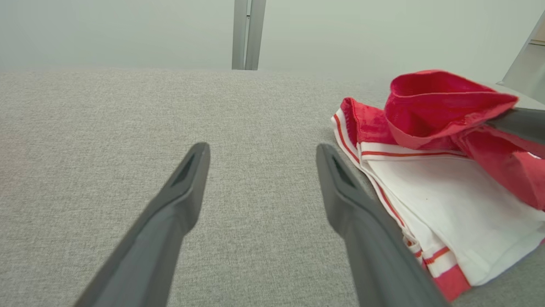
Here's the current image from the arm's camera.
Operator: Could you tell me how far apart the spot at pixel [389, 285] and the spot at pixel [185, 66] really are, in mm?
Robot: The distance is about 761 millimetres.
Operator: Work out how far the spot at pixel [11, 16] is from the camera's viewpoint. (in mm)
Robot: The depth is 544 millimetres.
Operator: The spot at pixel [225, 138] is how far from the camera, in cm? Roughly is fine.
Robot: Maybe 28 centimetres.
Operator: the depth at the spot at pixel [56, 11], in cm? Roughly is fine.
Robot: Around 56 centimetres.
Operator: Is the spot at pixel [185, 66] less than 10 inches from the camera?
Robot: no
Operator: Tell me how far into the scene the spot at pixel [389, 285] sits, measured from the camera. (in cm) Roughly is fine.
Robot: Maybe 6 centimetres.
